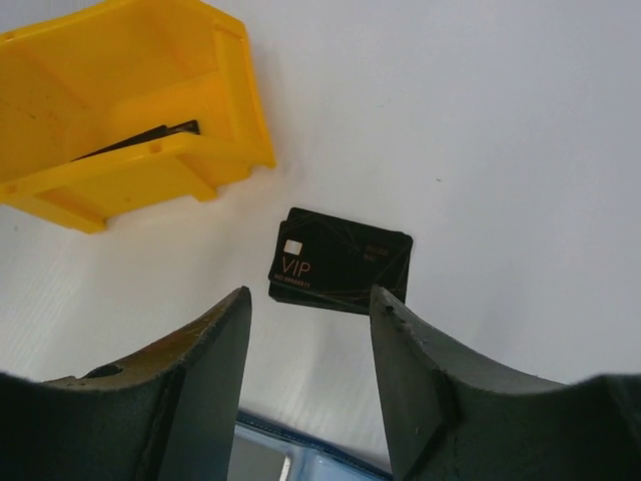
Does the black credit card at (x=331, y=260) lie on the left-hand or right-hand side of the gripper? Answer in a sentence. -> Relative to my fingers, the black credit card at (x=331, y=260) is on my right.
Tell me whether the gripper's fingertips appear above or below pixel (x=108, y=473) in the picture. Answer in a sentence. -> In the picture, the gripper's fingertips are above pixel (x=108, y=473).
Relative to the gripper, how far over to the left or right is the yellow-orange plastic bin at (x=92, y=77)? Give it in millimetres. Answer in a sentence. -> To be in line with the yellow-orange plastic bin at (x=92, y=77), the fingertips should slide 168 millimetres left.
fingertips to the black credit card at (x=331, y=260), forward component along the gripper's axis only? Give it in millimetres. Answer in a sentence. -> Looking down the gripper's axis, the fingertips are behind the black credit card at (x=331, y=260) by 80 millimetres.
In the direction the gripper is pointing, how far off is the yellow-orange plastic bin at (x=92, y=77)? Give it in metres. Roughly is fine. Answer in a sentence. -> Moving straight along its axis, the tool tip reaches the level of the yellow-orange plastic bin at (x=92, y=77) after 0.20 metres.
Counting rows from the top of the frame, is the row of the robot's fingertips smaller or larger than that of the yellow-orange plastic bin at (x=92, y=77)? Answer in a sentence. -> The row number is larger for the robot's fingertips.
